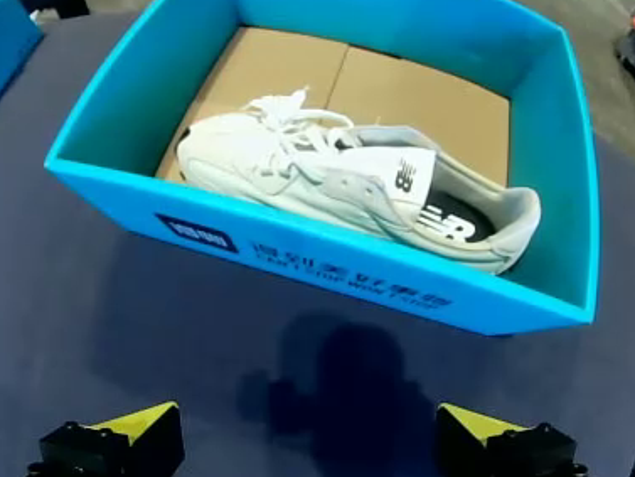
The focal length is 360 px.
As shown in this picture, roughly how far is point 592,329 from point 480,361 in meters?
0.16

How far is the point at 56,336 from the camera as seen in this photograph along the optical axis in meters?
0.28

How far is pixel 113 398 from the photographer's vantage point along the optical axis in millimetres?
268

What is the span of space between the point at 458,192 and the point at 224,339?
0.23 m

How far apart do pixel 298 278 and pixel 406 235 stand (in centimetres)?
11.1

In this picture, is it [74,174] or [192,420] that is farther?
[192,420]

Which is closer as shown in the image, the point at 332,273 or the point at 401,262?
the point at 401,262

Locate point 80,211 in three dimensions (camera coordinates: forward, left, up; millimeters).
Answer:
(323, 256, 37)

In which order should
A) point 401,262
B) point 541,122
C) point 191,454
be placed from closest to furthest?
point 401,262 < point 191,454 < point 541,122

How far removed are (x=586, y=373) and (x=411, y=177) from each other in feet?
1.02

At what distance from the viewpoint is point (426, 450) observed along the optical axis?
10.53 inches

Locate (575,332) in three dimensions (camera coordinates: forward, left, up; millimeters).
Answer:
(303, -284, -93)

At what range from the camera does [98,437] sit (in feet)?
0.21

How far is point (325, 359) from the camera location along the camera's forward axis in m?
0.29

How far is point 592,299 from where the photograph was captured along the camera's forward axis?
174 millimetres

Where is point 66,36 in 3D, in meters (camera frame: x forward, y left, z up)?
(0.418, 0.417, 0.363)

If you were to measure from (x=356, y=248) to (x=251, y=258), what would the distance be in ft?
0.38

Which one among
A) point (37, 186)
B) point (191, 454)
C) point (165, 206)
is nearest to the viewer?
point (165, 206)

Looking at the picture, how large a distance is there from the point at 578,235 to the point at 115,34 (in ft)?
2.00

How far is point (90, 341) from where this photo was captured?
11.15 inches

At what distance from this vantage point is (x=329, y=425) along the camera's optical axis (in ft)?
0.89

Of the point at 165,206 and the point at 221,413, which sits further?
the point at 221,413

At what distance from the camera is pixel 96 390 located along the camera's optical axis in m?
0.27
